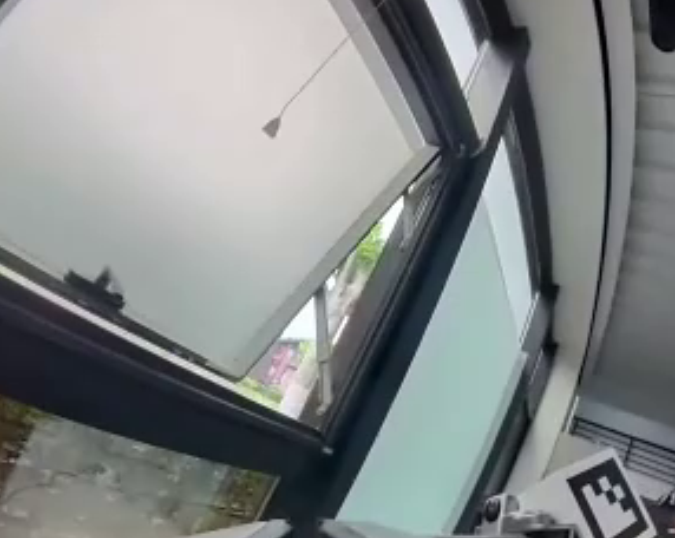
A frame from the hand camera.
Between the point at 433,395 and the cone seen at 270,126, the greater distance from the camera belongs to the point at 433,395.
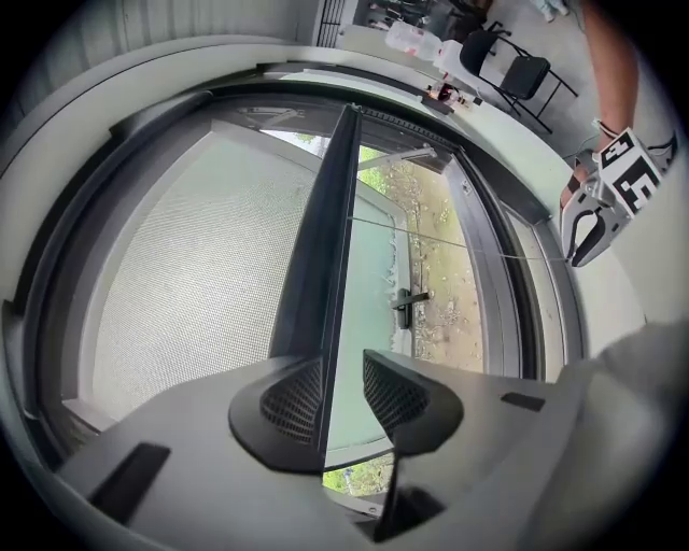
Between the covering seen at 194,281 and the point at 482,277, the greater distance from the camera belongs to the point at 482,277.
